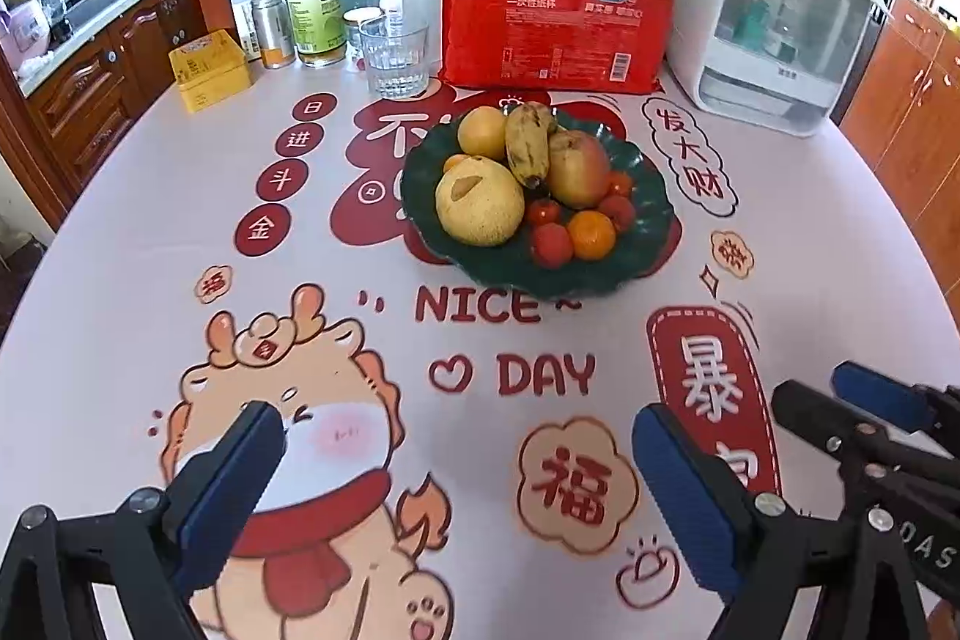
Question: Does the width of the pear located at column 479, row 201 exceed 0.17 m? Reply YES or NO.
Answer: NO

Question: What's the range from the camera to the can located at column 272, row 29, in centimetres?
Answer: Close to 52.3 cm.

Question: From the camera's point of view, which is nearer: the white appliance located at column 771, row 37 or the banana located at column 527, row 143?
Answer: The banana is the nearer one.

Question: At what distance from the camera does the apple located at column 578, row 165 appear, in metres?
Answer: It's roughly 0.340 m from the lens.

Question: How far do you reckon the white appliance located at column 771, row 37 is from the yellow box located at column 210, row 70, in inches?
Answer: 28.8 in or so.

